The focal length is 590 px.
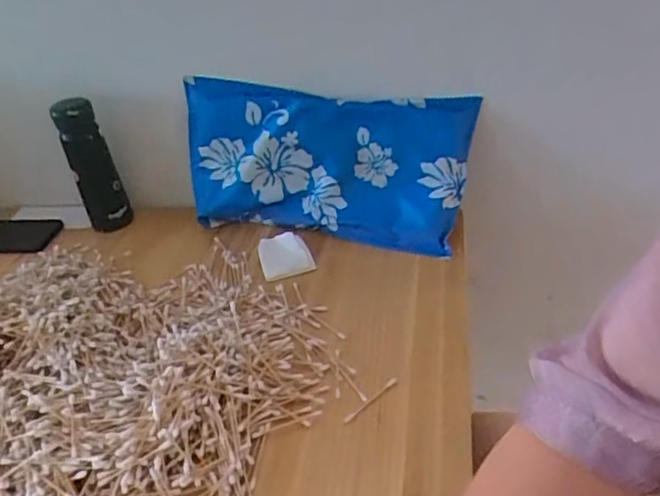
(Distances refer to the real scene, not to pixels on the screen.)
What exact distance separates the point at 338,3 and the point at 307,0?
0.07 m

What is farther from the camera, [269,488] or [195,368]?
[195,368]

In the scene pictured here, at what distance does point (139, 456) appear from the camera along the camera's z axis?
0.50 metres

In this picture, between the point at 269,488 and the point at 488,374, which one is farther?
the point at 488,374

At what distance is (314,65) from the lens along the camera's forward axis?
2.403ft

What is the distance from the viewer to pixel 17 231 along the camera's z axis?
0.82 meters

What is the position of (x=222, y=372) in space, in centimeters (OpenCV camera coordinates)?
(-10.3, 12.0, 56.8)

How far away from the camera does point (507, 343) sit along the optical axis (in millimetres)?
803

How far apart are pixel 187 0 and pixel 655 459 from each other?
439 millimetres

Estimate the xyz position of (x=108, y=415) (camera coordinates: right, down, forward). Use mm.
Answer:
(-201, 152, 536)

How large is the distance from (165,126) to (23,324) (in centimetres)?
30.8

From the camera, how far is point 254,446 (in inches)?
21.02

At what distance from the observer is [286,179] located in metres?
0.72

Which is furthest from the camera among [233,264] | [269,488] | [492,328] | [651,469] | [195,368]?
[492,328]

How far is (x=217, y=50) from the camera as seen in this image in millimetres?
587

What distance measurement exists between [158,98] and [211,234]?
0.18 metres

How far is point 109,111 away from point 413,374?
48.7 centimetres

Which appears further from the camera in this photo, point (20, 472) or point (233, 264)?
point (233, 264)

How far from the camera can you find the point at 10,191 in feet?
2.99

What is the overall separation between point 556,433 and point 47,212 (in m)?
0.73

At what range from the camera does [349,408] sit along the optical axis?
557mm

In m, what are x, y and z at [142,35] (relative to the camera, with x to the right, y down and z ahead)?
(-0.173, -0.196, 0.545)

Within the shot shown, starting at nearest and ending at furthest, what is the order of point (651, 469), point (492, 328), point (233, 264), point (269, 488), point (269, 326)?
point (651, 469), point (269, 488), point (269, 326), point (233, 264), point (492, 328)
